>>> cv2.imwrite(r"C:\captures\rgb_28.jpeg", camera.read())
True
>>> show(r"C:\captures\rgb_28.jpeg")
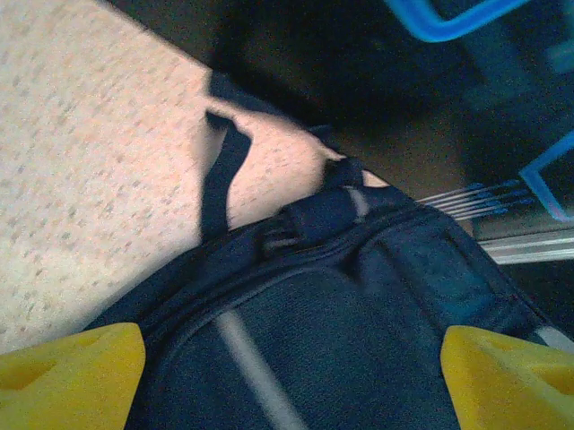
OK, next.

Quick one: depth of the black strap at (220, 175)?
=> The camera is separated from the black strap at (220, 175) by 27.7 centimetres.
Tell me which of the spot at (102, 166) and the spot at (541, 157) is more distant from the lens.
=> Of the two, the spot at (102, 166) and the spot at (541, 157), the farther is the spot at (541, 157).
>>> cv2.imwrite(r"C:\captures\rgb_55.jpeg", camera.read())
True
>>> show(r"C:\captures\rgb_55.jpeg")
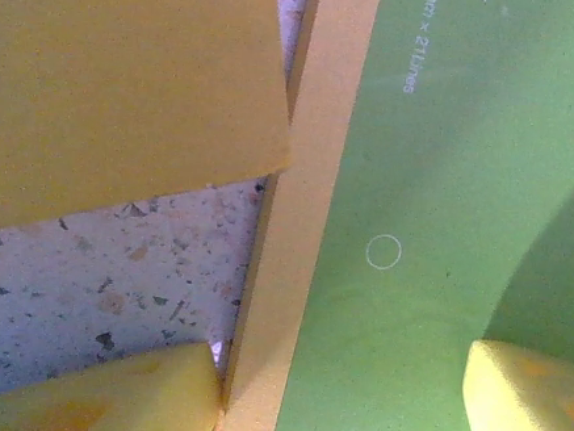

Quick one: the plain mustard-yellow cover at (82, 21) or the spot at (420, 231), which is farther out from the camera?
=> Comparing the spot at (420, 231) with the plain mustard-yellow cover at (82, 21), the object at greater depth is the spot at (420, 231).
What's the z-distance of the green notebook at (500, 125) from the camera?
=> The photo places the green notebook at (500, 125) at a depth of 8.7 centimetres.
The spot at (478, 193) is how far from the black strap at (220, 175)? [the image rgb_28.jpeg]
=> The Euclidean distance from the black strap at (220, 175) to the spot at (478, 193) measures 38.5 centimetres.
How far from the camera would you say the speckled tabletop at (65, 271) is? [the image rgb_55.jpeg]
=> The camera is separated from the speckled tabletop at (65, 271) by 8.2 centimetres.
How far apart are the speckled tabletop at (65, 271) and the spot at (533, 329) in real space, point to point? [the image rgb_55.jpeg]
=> The vector from the speckled tabletop at (65, 271) to the spot at (533, 329) has a length of 8.6 centimetres.
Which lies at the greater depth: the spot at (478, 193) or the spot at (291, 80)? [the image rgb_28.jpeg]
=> Checking the spot at (478, 193) against the spot at (291, 80), the farther from the camera turns out to be the spot at (478, 193).
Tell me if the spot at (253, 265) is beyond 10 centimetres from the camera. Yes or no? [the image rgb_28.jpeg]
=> yes
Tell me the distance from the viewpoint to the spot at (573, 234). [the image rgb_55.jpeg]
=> The camera depth at the spot at (573, 234) is 9.5 centimetres.
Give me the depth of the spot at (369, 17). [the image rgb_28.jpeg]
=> The spot at (369, 17) is at a depth of 23.7 centimetres.
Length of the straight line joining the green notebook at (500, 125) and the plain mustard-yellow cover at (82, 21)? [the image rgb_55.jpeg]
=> The actual distance between the green notebook at (500, 125) and the plain mustard-yellow cover at (82, 21) is close to 6.8 centimetres.
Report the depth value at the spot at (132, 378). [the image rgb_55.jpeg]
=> The spot at (132, 378) has a depth from the camera of 7.7 centimetres.
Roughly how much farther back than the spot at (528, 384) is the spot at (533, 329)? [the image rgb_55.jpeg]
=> The spot at (533, 329) sits deeper in the scene than the spot at (528, 384), by 2.9 centimetres.
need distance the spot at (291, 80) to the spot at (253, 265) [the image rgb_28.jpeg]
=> A string stretched from the spot at (291, 80) to the spot at (253, 265) would measure 16.7 centimetres.
